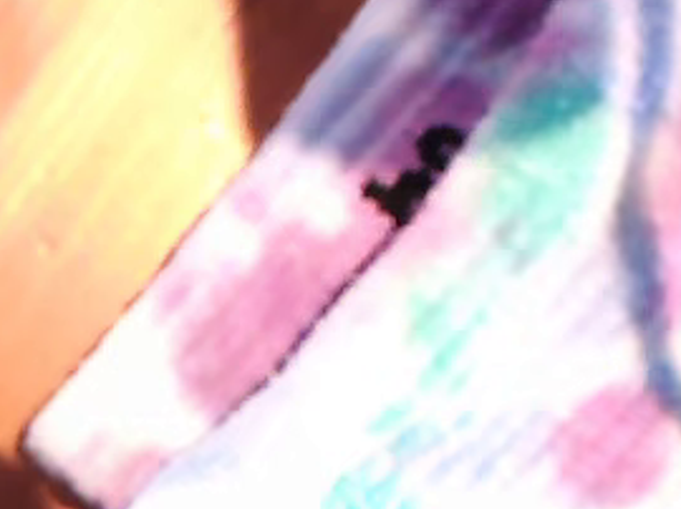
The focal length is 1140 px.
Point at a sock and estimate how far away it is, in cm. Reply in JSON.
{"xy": [377, 124], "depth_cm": 13.0}
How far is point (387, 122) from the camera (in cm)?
13.0
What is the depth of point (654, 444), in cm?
13.4
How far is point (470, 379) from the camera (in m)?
0.126
